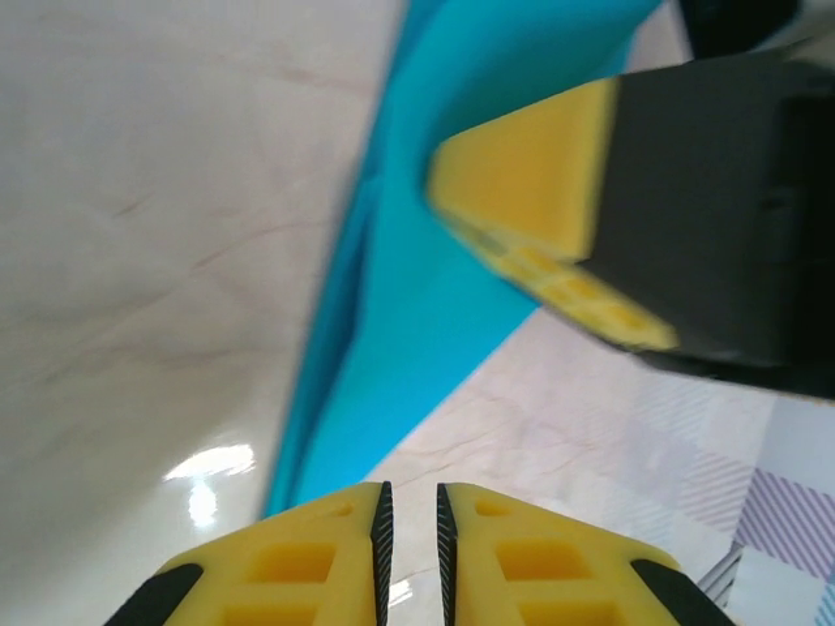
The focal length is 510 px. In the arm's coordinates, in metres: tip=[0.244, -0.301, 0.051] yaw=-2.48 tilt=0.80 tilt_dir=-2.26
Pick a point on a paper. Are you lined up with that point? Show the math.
Paper: pixel (429, 287)
Going straight down, the gripper lands at: (309, 442)
Gap right in the picture ≈ 0.036 m
Gap up in the picture ≈ 0.029 m
Picture right, in the arm's axes = (cos(yaw), sin(yaw)) = (cos(-2.48), sin(-2.48)) = (-0.789, -0.614)
Picture up, in the arm's axes = (-sin(yaw), cos(yaw)) = (0.614, -0.789)
Move = gap right * picture right + gap up * picture up = 0.036 * (-0.789, -0.614) + 0.029 * (0.614, -0.789) = (-0.011, -0.045) m
Target = tip + move = (0.244, -0.301) + (-0.011, -0.045) = (0.233, -0.346) m
Length of the move = sqrt((-0.011)^2 + (-0.045)^2) = 0.046 m
Lined up (within 0.02 m)? 0.046 >= 0.02, so no
